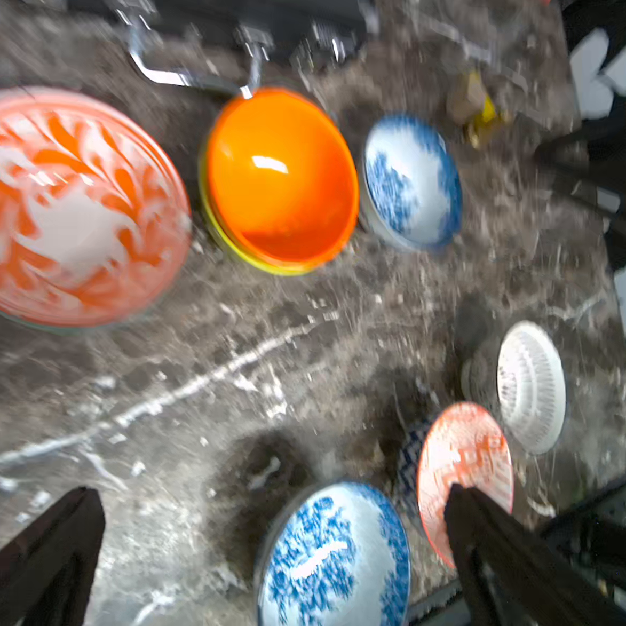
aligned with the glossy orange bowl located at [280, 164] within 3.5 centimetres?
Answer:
no
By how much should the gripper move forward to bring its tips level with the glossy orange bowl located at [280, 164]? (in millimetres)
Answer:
I'd say 221 millimetres.
